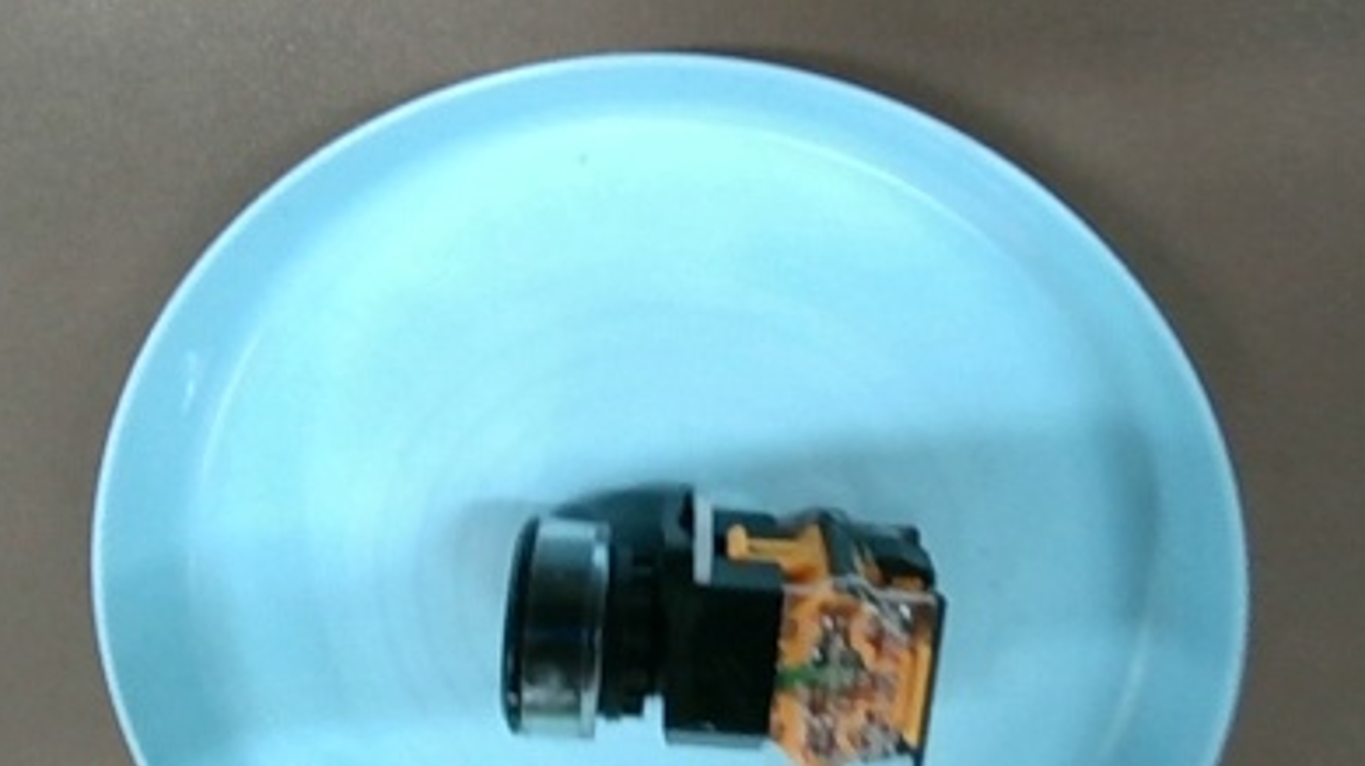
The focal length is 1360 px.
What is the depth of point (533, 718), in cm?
20.4
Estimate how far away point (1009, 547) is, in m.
0.225
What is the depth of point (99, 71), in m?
0.214
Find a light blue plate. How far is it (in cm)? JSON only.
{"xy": [561, 281], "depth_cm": 21.5}
